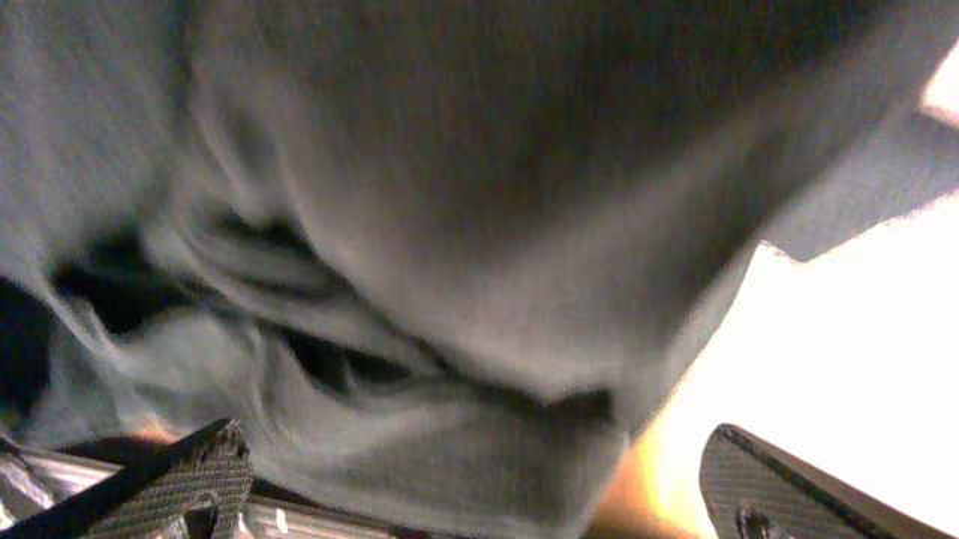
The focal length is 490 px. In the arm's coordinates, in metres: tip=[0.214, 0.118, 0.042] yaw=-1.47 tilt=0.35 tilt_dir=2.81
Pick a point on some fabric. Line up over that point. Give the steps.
Fabric: pixel (384, 217)
Spot straight below the gripper: (500, 294)
Error right in the image ≈ -0.029 m
Error up in the image ≈ 0.017 m
Image right, in the arm's axes = (cos(yaw), sin(yaw)) = (cos(-1.47), sin(-1.47)) = (0.101, -0.995)
Image up, in the arm's axes = (-sin(yaw), cos(yaw)) = (0.995, 0.101)
Move = error right × image right + error up × image up = -0.029 × (0.101, -0.995) + 0.017 × (0.995, 0.101) = (0.014, 0.031) m
Goal = tip + move = (0.214, 0.118) + (0.014, 0.031) = (0.228, 0.149) m
Distance to move = √(0.014² + 0.031²) = 0.034 m
Lined up already (within 0.02 m)? 0.034 ≥ 0.02, so no
